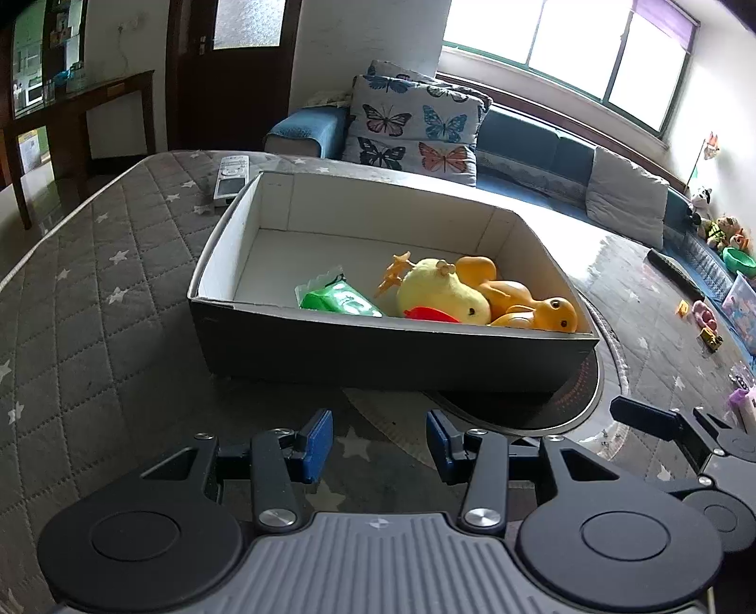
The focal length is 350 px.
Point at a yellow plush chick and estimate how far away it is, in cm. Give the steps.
Location: (431, 284)
Edges: (401, 283), (484, 296)
Size in the image = √((484 - 401)² + (296 - 283)²) = 84 px
Physical size ≈ 6.5 cm
Distance from the camera = focal length · physical size / size in the image = 350 · 6.5 / 84 = 27.1 cm
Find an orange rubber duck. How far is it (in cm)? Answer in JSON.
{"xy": [513, 305], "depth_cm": 26.1}
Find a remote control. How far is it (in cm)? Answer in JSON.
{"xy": [235, 167], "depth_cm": 44.7}
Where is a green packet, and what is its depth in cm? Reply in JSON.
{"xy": [321, 295], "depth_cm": 25.3}
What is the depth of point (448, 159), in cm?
141.4
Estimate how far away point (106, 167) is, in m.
1.80
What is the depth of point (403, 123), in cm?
137.2
